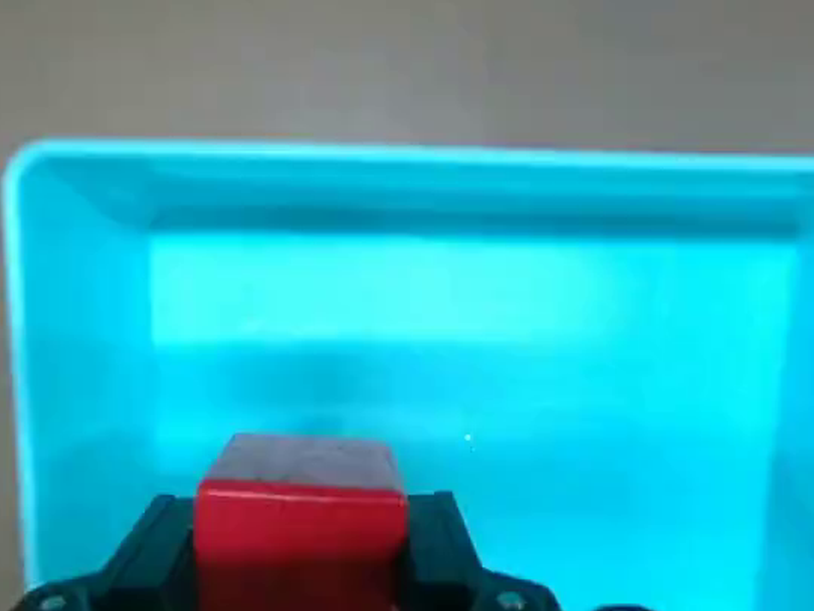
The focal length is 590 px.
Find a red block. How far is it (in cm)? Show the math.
Position in the image: (299, 515)
Edges: (196, 554), (392, 565)
Apparent span = √((392 − 196)² + (565 − 554)²) = 196 px
Actual span ≈ 4.1 cm
Distance = focal length × actual span / apparent span = 590 × 4.1 / 196 = 12.3 cm
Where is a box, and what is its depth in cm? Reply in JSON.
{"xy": [573, 337], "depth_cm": 27.3}
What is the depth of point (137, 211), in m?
0.250
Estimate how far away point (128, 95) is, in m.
0.256
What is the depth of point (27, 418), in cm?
17.6
